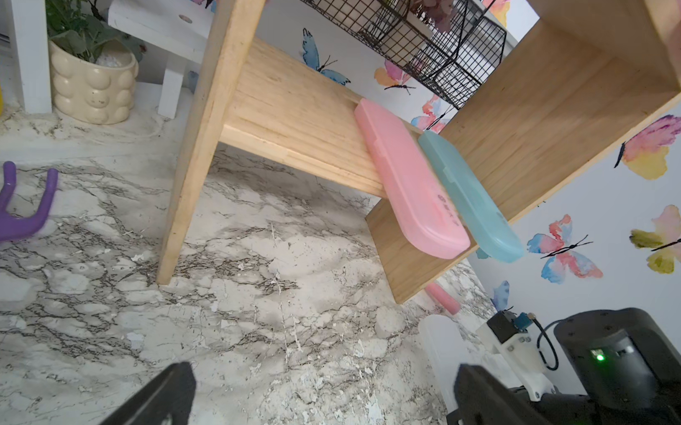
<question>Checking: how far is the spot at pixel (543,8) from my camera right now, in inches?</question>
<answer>14.1 inches</answer>
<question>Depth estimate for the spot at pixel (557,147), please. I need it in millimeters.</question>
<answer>364 millimeters</answer>
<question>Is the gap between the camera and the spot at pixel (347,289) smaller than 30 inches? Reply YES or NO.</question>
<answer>YES</answer>
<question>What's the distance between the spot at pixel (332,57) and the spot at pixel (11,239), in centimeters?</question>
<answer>53.5 centimeters</answer>
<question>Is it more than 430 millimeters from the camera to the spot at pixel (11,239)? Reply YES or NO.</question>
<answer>NO</answer>
